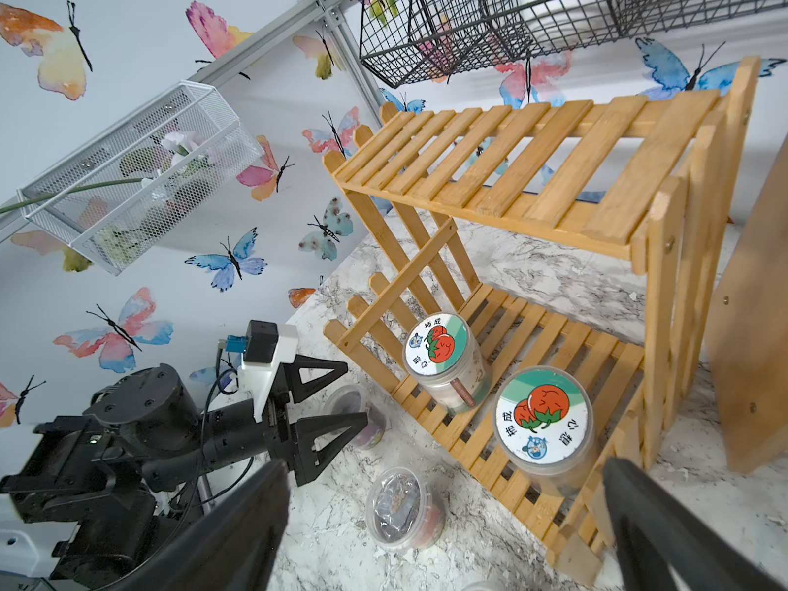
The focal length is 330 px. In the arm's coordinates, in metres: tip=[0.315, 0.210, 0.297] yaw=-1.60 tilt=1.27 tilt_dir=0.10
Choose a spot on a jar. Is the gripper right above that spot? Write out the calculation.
Jar: at (447, 366)
Where the gripper would land: (571, 590)
Error right in the image ~ -0.068 m
Error up in the image ~ 0.163 m
Image right, in the arm's axes = (cos(yaw), sin(yaw)) = (cos(-1.60), sin(-1.60)) = (-0.029, -1.000)
Image up, in the arm's axes = (-sin(yaw), cos(yaw)) = (1.000, -0.029)
Move = error right * image right + error up * image up = -0.068 * (-0.029, -1.000) + 0.163 * (1.000, -0.029) = (0.165, 0.063) m
New position = tip + move = (0.315, 0.210) + (0.165, 0.063) = (0.480, 0.273) m
Length of the move = sqrt(0.165**2 + 0.063**2) = 0.177 m
Lined up (within 0.02 m)? 0.177 >= 0.02, so no
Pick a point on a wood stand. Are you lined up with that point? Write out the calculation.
Wood stand: at (657, 222)
Where the gripper would land: (571, 590)
Error right in the image ~ 0.087 m
Error up in the image ~ 0.073 m
Image right, in the arm's axes = (cos(yaw), sin(yaw)) = (cos(-1.60), sin(-1.60)) = (-0.029, -1.000)
Image up, in the arm's axes = (-sin(yaw), cos(yaw)) = (1.000, -0.029)
Move = error right * image right + error up * image up = 0.087 * (-0.029, -1.000) + 0.073 * (1.000, -0.029) = (0.070, -0.089) m
New position = tip + move = (0.315, 0.210) + (0.070, -0.089) = (0.385, 0.121) m
Length of the move = sqrt(0.070**2 + (-0.089)**2) = 0.113 m
Lined up (within 0.02 m)? 0.113 >= 0.02, so no
